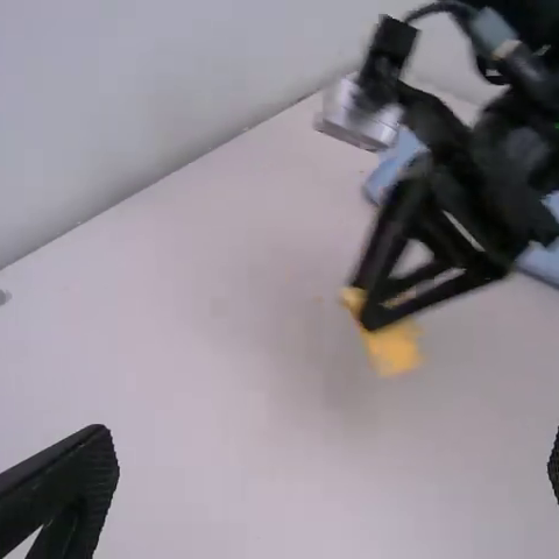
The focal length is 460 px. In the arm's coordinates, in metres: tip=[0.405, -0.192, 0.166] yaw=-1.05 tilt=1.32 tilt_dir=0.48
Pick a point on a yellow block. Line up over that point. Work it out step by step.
Yellow block: at (390, 346)
Going straight down, the gripper lands: below the picture
Offset right in the picture ≈ 0.046 m
Offset up in the picture ≈ 0.116 m
Picture right, in the arm's axes = (cos(yaw), sin(yaw)) = (cos(-1.05), sin(-1.05)) = (0.498, -0.867)
Picture up, in the arm's axes = (-sin(yaw), cos(yaw)) = (0.867, 0.498)
Move = offset right × picture right + offset up × picture up = 0.046 × (0.498, -0.867) + 0.116 × (0.867, 0.498) = (0.123, 0.018) m
Target = tip + move = (0.405, -0.192) + (0.123, 0.018) = (0.528, -0.174) m
Length of the move = √(0.123² + 0.018²) = 0.124 m
Lined up already (within 0.02 m)? 0.124 ≥ 0.02, so no
